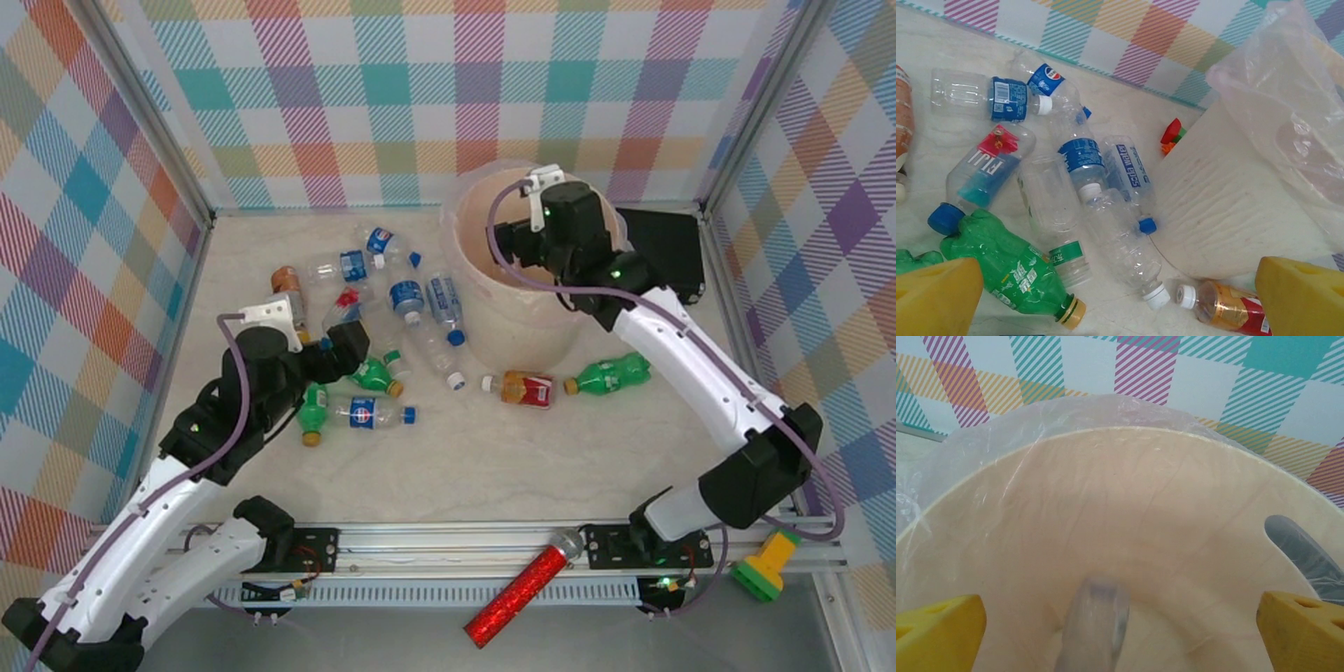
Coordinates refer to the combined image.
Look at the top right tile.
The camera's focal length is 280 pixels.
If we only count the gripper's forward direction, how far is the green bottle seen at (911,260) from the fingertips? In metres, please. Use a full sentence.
For the fingertips to be even with the green bottle seen at (911,260), the arm must advance 0.116 m.
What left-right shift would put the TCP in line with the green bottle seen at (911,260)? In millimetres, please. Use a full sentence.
The side offset from the fingertips to the green bottle seen at (911,260) works out to 185 mm left.
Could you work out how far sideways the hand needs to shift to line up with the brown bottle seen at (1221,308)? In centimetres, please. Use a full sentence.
Seen from the wrist camera, the brown bottle seen at (1221,308) is offset from the fingertips by 14.1 cm right.
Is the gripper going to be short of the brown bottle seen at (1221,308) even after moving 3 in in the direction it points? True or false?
true
